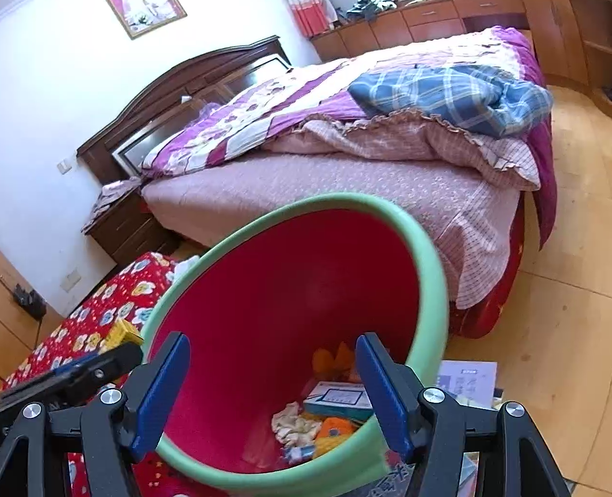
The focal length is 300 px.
Relative to the camera, is the spot at column 118, row 429 nearer than the spot at column 58, row 239? True or false?
true
Assess if the spot at column 381, row 437 is at a larger distance from the camera than the spot at column 143, row 296. True or false?
false
What's the range from the camera to the spot at column 33, row 217?
140.1 cm
I'd like the distance from the camera to the spot at column 265, row 22.
234.7 cm
Is distance camera to the spot at column 422, row 411 smaller than 4 cm? True or false?
false
Compute the norm of the vector from the spot at column 143, row 296 to the spot at column 422, row 411.
37.1 cm
